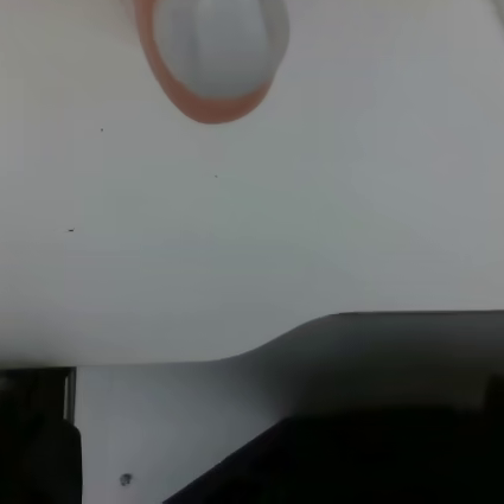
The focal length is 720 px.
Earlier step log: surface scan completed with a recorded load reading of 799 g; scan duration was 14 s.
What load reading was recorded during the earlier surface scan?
The recorded load reading was 799 g.
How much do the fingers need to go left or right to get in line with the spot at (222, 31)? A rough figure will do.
left: 5 millimeters
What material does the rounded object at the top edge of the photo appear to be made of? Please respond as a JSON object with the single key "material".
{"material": "plastic or rubber"}
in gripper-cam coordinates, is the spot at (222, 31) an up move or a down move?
up
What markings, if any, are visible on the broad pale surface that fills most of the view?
A few tiny dark specks
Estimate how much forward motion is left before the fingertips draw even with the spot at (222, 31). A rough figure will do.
47 millimeters
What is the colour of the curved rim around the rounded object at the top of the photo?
Orange
